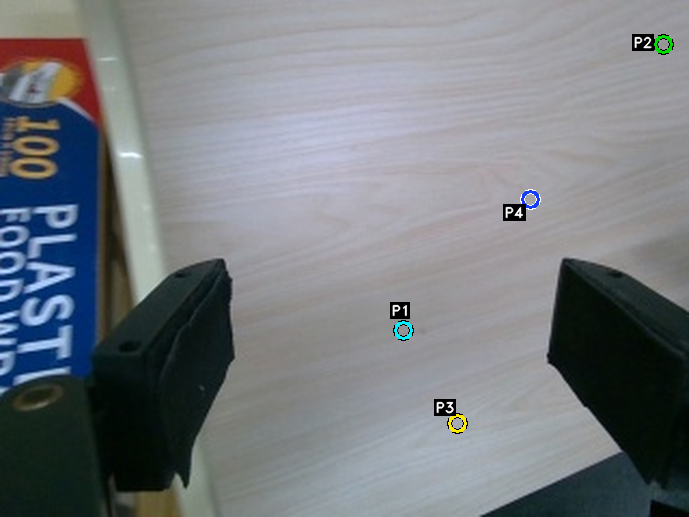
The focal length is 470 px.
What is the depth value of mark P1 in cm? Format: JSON {"estimate_cm": 33.0}
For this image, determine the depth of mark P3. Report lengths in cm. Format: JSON {"estimate_cm": 34.4}
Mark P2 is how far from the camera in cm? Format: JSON {"estimate_cm": 40.4}
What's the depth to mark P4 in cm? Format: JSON {"estimate_cm": 36.2}
